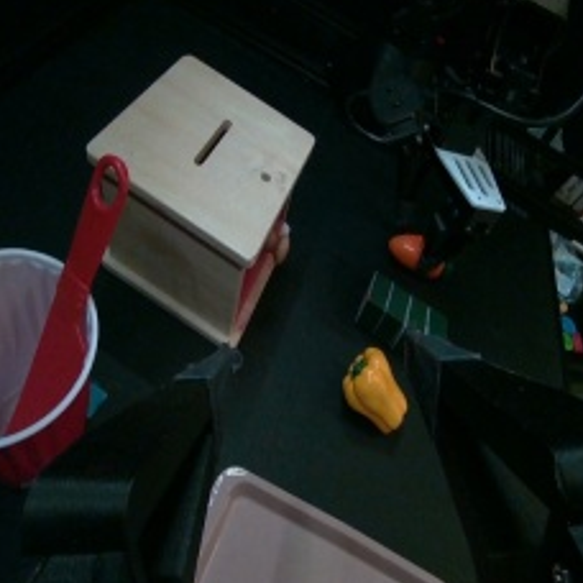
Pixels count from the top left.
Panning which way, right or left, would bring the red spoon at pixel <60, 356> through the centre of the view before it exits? Left
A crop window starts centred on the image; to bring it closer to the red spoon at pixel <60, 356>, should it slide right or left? Left
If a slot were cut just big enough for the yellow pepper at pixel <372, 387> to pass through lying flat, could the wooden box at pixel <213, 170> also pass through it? No
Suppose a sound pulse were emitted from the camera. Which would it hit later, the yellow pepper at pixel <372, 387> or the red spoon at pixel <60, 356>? The yellow pepper
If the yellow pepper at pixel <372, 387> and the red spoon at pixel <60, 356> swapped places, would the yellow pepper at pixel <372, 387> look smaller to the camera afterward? No
